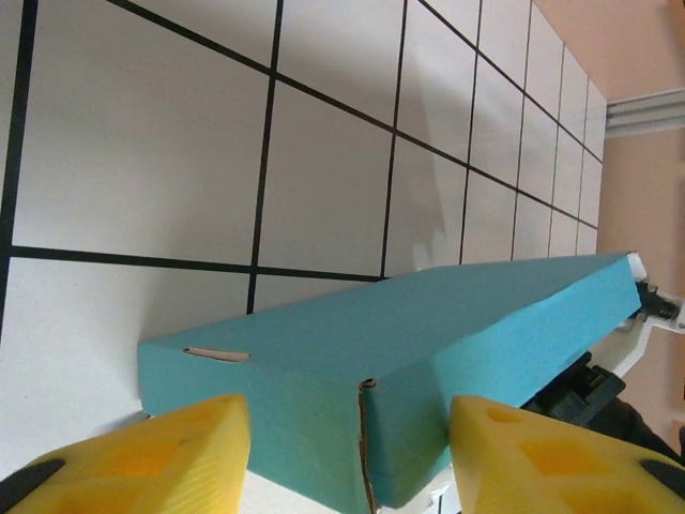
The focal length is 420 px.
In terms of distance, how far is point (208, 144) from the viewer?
0.630 ft

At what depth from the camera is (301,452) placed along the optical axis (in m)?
0.094

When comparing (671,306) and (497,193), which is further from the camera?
(497,193)

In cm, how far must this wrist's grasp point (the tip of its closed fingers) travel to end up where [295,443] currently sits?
1.4

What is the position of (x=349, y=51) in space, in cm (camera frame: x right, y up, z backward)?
(0.5, 12.4, -25.2)

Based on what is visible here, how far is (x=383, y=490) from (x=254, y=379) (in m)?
0.042

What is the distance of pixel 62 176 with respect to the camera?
0.153m

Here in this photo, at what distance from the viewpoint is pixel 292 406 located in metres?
0.096

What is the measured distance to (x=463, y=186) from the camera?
13.83 inches

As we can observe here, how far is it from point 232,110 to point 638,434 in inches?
11.88

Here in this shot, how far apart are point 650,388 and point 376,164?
1.926 ft

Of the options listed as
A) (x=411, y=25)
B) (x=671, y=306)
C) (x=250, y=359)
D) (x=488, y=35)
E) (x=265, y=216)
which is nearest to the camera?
(x=250, y=359)

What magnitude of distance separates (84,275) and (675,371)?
2.376 feet

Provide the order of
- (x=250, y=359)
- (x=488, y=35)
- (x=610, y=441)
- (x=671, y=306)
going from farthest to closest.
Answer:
(x=488, y=35), (x=671, y=306), (x=250, y=359), (x=610, y=441)

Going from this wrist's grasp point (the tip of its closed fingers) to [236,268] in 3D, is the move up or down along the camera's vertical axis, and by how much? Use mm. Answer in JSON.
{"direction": "up", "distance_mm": 30}

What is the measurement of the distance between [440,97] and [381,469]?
11.71 inches

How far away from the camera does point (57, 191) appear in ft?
0.498

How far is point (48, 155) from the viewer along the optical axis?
0.150 metres

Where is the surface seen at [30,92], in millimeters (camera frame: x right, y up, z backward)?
(-107, 58, -145)

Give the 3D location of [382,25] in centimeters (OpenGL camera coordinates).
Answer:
(2.7, 15.1, -27.1)

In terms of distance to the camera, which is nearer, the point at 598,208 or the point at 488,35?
the point at 488,35

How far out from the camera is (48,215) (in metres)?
0.150

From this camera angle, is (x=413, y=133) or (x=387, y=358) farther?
(x=413, y=133)

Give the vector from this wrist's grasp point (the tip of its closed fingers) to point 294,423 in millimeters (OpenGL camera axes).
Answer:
(-12, -3, -2)

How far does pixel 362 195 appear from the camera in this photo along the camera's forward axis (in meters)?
0.265

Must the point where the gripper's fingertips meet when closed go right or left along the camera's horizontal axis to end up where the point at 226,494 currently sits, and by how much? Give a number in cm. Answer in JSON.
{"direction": "left", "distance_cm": 2.3}

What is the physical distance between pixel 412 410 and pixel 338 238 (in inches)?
6.73
